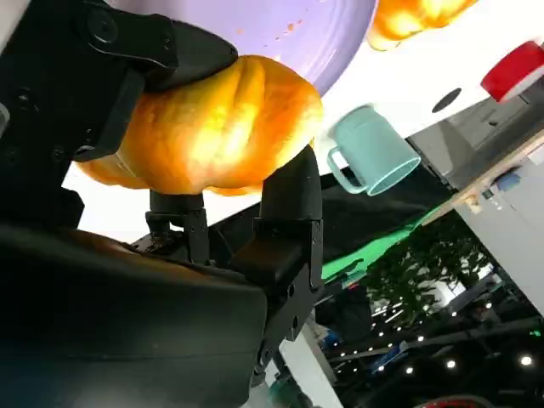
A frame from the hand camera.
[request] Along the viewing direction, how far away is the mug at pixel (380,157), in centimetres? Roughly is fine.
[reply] 40 cm
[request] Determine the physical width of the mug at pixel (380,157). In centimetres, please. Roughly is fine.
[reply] 9 cm
